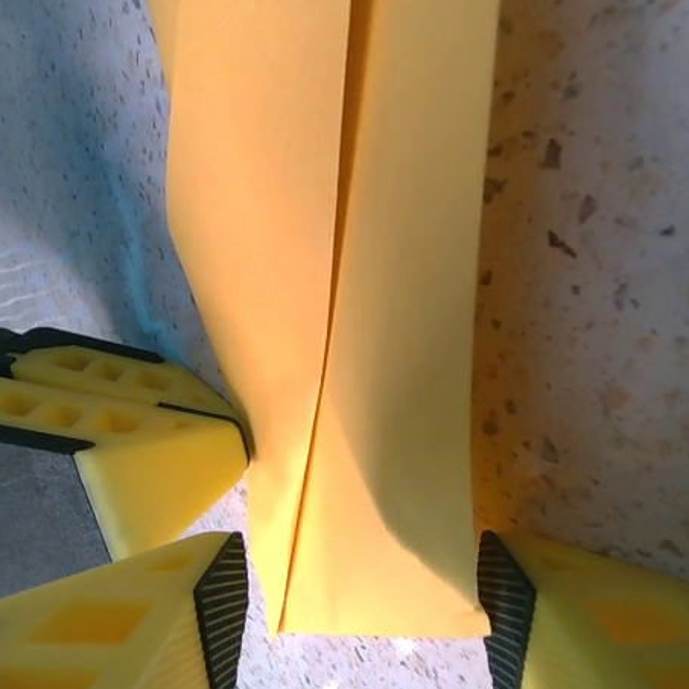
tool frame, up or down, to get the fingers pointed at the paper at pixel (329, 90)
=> Up.
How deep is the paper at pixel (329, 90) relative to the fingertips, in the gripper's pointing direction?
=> Approx. 26 mm.
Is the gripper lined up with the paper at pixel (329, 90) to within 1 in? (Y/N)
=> N.
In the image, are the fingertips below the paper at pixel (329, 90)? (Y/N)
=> Y.
